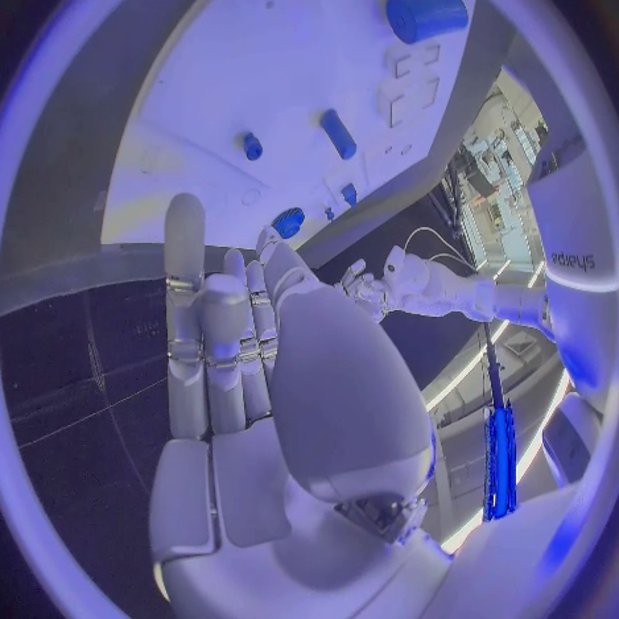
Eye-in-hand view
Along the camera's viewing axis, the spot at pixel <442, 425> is 2247 millimetres out.
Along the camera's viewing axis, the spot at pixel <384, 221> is 698 millimetres out.
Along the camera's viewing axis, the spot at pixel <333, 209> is 337 millimetres out.
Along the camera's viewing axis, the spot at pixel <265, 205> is 220 millimetres out.
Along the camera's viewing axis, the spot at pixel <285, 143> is 144 millimetres out.
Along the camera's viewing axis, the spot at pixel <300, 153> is 166 millimetres out.
